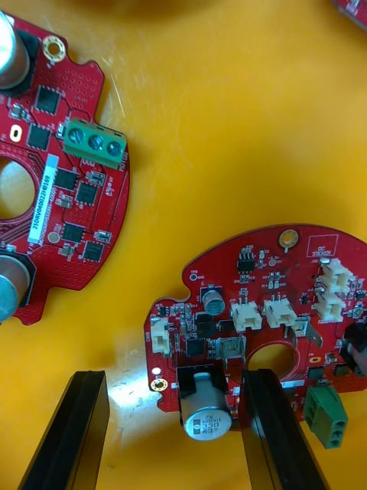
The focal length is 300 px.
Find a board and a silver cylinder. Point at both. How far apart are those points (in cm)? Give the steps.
Board: pixel (80, 215), depth ≈ 9.6 cm
Silver cylinder: pixel (208, 412), depth ≈ 9.4 cm
Difference across the image ≈ 7.4 cm
Depth difference = 9.6 - 9.4 = 0.2 cm
Distance = √(difference across the image² + depth difference²) = √(7.4² + 0.2²) = 7.4 cm
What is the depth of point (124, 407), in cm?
11.9
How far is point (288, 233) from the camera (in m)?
0.090
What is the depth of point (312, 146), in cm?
10.1
